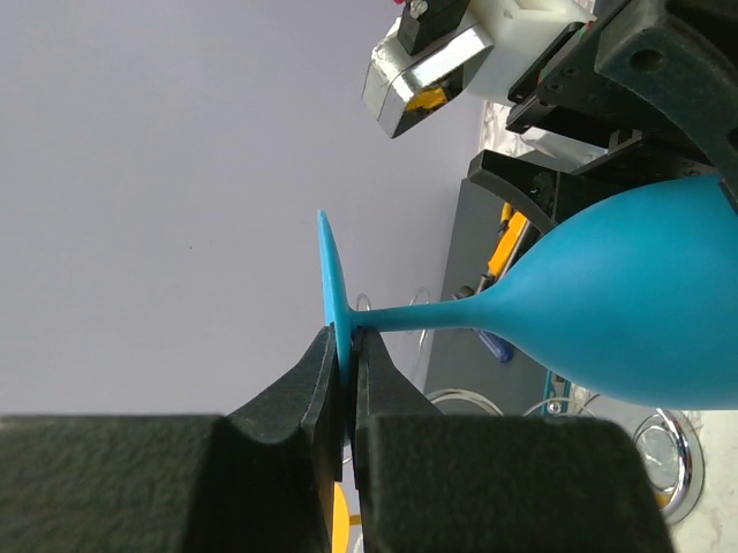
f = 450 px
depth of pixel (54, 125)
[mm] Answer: The depth is 630 mm.
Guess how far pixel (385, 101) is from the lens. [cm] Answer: 17.3 cm from the camera.
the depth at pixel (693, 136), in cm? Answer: 12.1 cm or so.
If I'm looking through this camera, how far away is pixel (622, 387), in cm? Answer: Close to 15.2 cm.
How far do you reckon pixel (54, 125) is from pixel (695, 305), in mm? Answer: Roughly 772 mm.
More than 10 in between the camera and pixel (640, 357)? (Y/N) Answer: N
